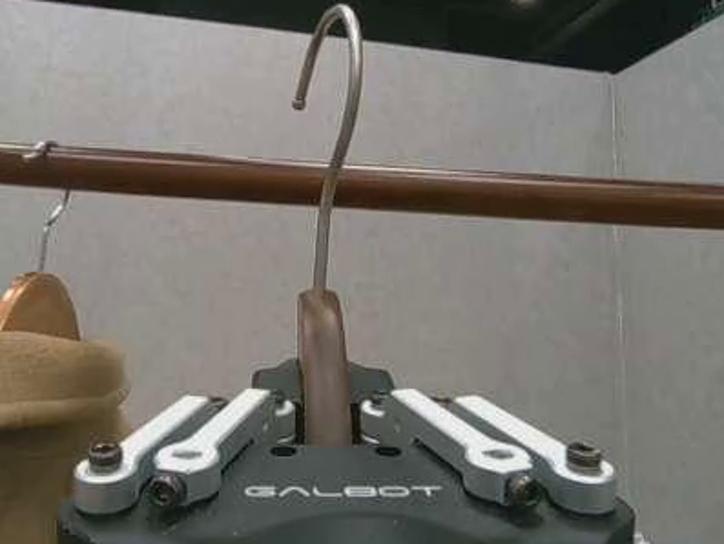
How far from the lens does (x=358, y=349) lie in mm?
2037

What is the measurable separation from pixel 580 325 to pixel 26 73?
177.7cm

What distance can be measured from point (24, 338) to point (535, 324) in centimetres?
196.9

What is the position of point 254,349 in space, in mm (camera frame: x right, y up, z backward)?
(-297, -213, -1979)

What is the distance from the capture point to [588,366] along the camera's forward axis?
7.225 ft

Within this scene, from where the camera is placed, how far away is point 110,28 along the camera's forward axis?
1994 mm

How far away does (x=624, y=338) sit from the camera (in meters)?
2.21

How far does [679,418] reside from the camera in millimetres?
1982

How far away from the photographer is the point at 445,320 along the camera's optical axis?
6.920 feet

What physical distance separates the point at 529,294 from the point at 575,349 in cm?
20.9

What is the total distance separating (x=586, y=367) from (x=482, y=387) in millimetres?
328

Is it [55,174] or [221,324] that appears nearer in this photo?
[55,174]

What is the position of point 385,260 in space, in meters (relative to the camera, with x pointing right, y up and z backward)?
(0.065, 0.036, -2.077)

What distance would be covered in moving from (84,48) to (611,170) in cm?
160.4

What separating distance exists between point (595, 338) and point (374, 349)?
2.194ft

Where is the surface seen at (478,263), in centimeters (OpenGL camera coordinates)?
(33.6, 2.7, -214.1)

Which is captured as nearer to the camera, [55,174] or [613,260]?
[55,174]

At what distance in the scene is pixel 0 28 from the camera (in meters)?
1.92

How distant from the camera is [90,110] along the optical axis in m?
1.97

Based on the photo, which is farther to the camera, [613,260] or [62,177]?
[613,260]

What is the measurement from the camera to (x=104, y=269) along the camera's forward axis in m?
1.89
